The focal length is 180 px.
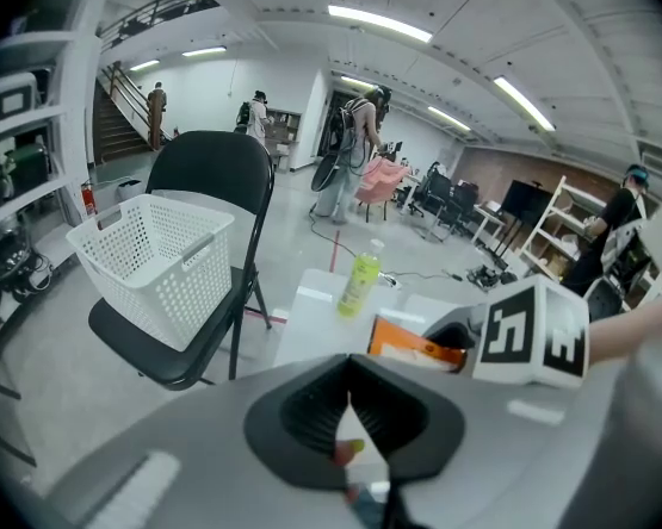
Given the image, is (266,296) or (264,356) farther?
(266,296)

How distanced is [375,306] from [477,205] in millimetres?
4799

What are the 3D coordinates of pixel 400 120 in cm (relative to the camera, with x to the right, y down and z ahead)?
(196.7, -429.1, 424.6)

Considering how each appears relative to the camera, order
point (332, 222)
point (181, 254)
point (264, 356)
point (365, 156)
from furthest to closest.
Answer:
point (332, 222), point (365, 156), point (264, 356), point (181, 254)

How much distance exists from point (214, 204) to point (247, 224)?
607mm

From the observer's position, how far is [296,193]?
104.09 inches

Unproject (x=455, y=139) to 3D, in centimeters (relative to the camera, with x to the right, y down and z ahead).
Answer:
(386.0, -401.6, 425.5)

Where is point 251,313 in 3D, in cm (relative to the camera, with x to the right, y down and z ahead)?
(-41.9, 25.7, 88.8)

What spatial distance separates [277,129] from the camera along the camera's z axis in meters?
3.29

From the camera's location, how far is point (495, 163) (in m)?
3.32

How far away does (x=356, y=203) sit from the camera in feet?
9.76

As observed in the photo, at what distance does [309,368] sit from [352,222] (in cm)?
224.0

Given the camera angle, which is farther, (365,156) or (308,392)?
(365,156)

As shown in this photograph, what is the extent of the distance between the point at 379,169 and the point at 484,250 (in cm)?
286.5

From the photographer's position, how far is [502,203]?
108.81 inches

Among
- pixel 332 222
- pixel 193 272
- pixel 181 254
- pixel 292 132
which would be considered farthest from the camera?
pixel 292 132

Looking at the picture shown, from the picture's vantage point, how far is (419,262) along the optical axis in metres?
1.81

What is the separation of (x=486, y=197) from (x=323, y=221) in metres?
4.65

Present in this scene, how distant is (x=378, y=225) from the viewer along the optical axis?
7.824 feet

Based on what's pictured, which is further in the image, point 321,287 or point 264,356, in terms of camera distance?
point 264,356

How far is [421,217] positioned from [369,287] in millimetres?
3840

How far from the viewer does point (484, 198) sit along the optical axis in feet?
12.04

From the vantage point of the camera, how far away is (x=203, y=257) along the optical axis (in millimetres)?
307
